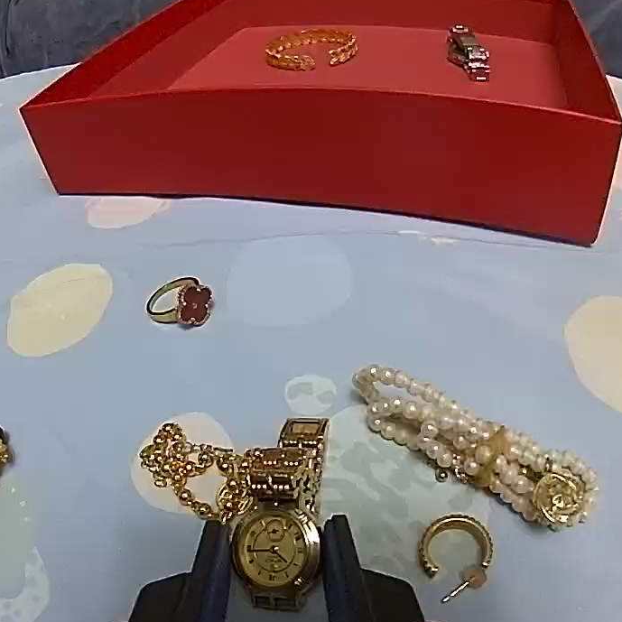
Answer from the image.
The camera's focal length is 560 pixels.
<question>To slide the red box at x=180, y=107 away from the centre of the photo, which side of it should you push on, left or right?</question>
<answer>Right</answer>
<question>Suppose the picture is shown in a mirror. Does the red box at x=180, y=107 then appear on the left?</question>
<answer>No</answer>
